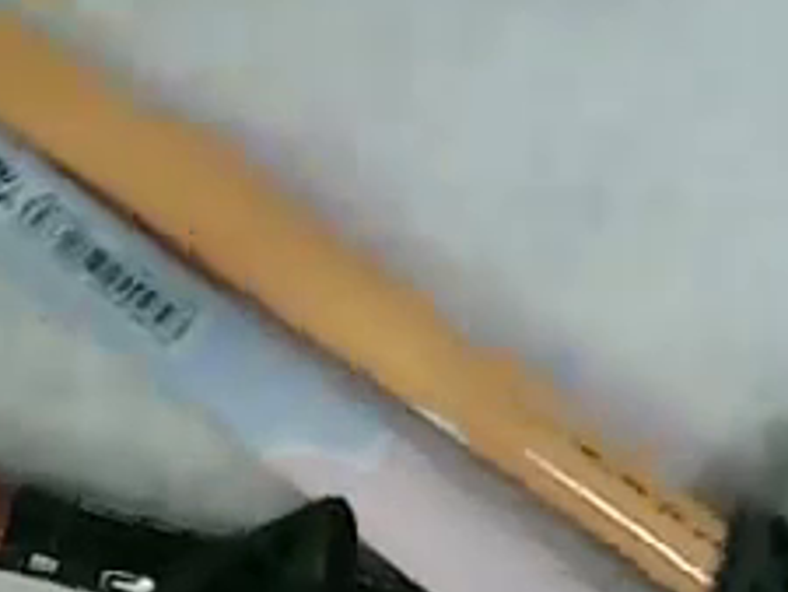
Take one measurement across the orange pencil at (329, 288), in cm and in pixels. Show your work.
Real size ≈ 1.2 cm
Edges: (299, 332), (357, 249)
Size in pixels = √((357 - 299)² + (332 - 249)²) = 101 px
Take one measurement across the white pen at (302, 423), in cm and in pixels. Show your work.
Real size ≈ 1.4 cm
Edges: (272, 463), (342, 371)
Size in pixels = √((342 - 272)² + (463 - 371)²) = 116 px
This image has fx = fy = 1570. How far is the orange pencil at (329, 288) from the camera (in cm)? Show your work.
Distance = focal length × real size / size in pixels = 1570 × 1.2 / 101 = 18.7 cm
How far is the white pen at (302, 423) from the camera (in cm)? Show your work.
Distance = focal length × real size / size in pixels = 1570 × 1.4 / 116 = 18.9 cm
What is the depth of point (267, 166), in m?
0.186
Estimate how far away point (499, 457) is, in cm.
18.8
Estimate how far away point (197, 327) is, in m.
0.183
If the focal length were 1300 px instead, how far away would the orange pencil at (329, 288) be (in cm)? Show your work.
Distance = focal length × real size / size in pixels = 1300 × 1.2 / 101 = 15.4 cm
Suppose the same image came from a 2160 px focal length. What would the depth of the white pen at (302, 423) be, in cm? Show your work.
Distance = focal length × real size / size in pixels = 2160 × 1.4 / 116 = 26.1 cm
